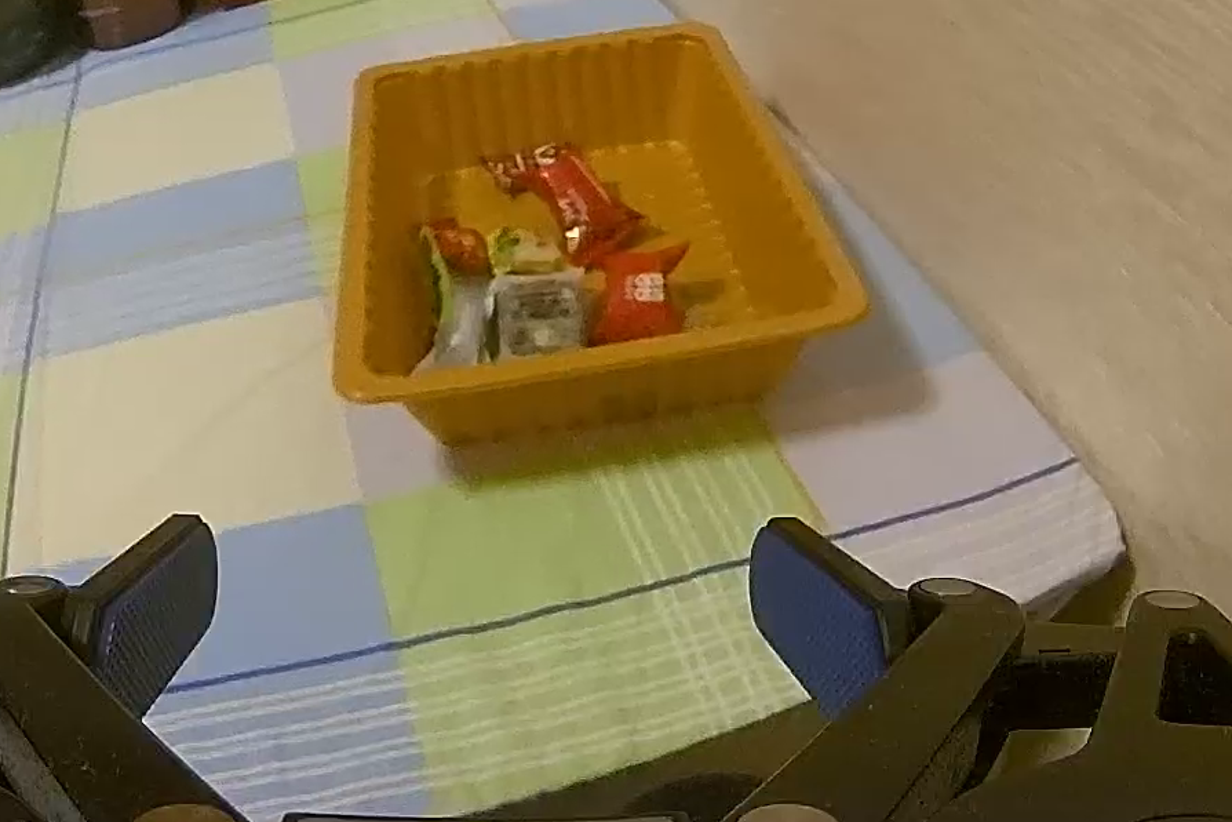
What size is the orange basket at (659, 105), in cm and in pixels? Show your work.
Physical size ~ 21.7 cm
Edges: (342, 263), (815, 201)
Size in pixels = sqrt((815 - 342)**2 + (263 - 201)**2) = 477 px
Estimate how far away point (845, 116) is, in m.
0.551
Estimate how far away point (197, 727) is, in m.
0.363
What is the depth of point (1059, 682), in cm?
7.9
